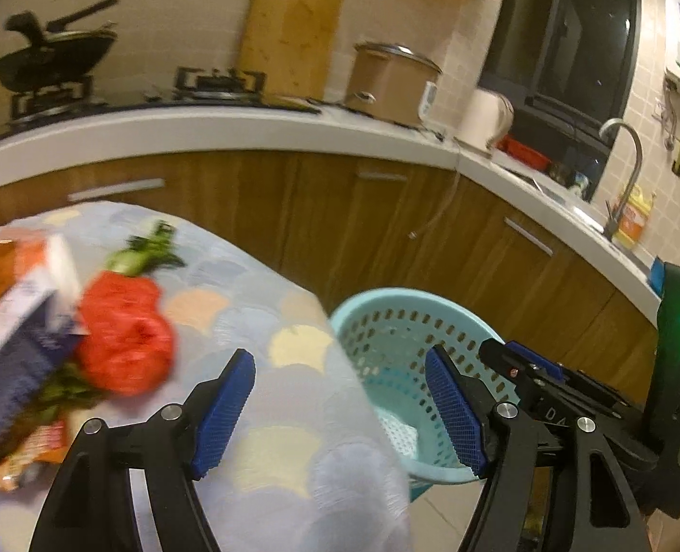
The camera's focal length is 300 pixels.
Q1. Which has the larger depth value, the tablecloth at (293, 440) or the greens at (144, 252)?
Options: the tablecloth | the greens
A1. the greens

Q2. Now determine: the red bag at (124, 334) or the spot at (164, 265), which is farther from the camera?
Options: the red bag at (124, 334) | the spot at (164, 265)
A2. the spot at (164, 265)

Q3. Check whether the distance from the camera to the spot at (107, 294) is below 9 centimetres.
Options: No | Yes
A3. No

